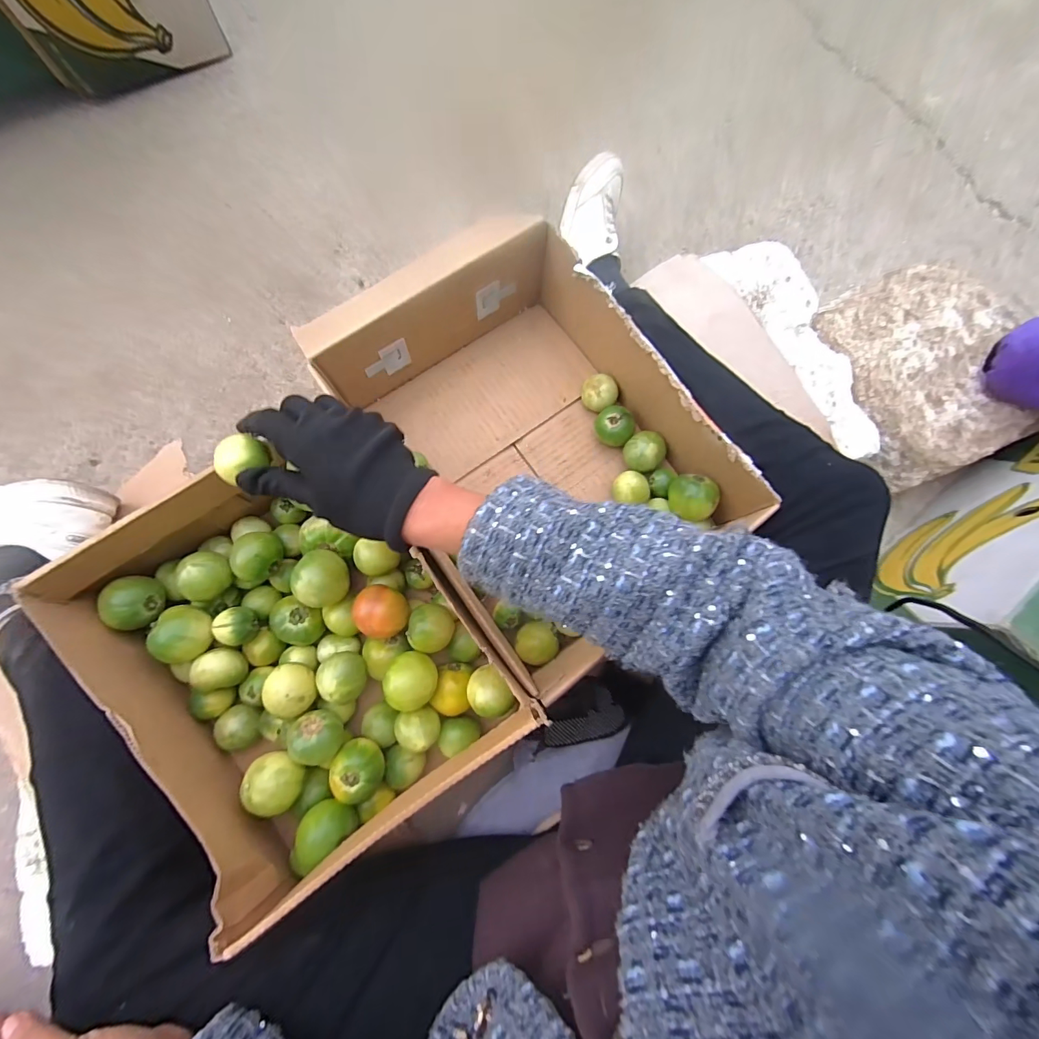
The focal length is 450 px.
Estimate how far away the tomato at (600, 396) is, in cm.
49.9
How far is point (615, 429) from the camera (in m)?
0.473
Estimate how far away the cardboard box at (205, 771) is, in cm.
38.3
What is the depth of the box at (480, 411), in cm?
45.1
